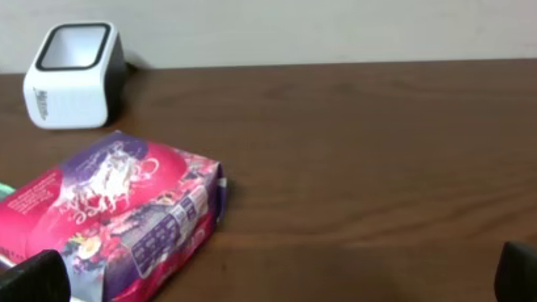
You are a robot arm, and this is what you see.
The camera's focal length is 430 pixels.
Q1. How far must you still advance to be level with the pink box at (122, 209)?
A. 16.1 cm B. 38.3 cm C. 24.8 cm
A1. A.

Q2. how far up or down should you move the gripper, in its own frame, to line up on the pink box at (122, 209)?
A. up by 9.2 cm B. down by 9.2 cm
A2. B.

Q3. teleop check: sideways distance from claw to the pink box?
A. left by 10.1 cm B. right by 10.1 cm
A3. A.

